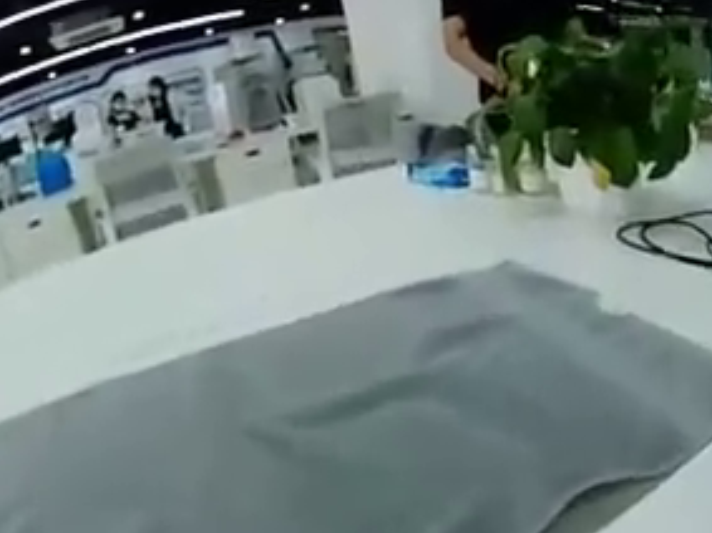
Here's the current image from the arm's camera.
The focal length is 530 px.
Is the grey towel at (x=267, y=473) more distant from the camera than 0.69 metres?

Nope.

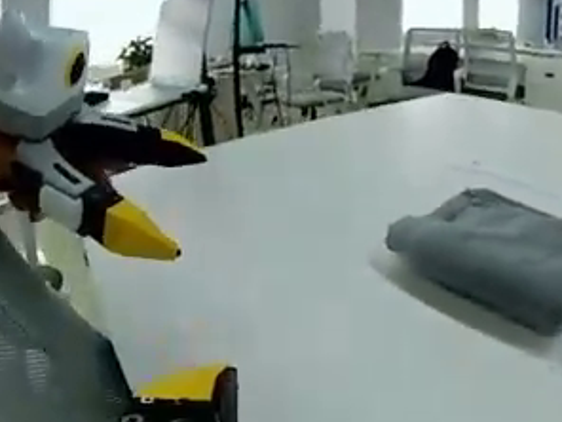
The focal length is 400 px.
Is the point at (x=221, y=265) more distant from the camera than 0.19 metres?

Yep.

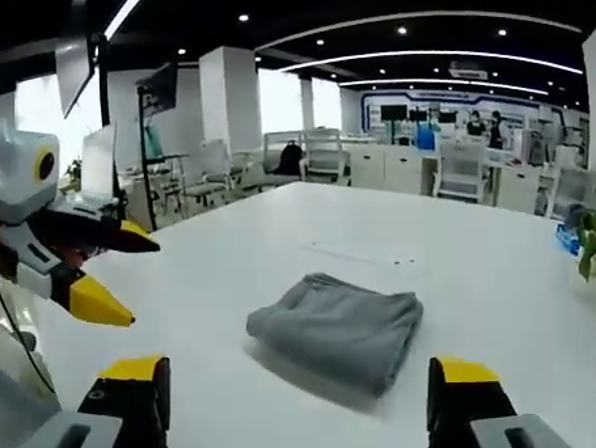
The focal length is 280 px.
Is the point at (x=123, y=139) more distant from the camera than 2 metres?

Yep.

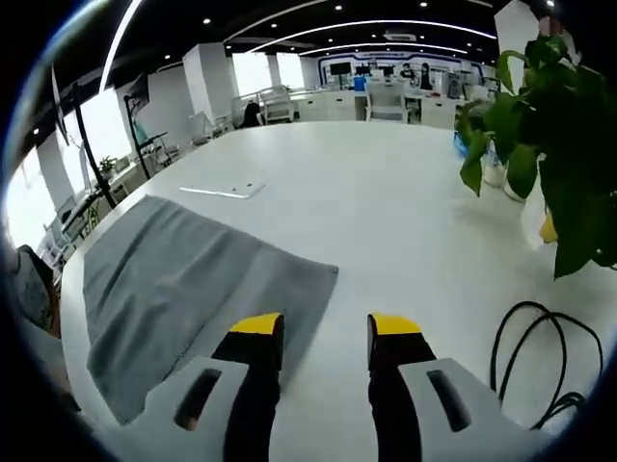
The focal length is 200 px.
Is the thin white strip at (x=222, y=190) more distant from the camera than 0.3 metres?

Yep.

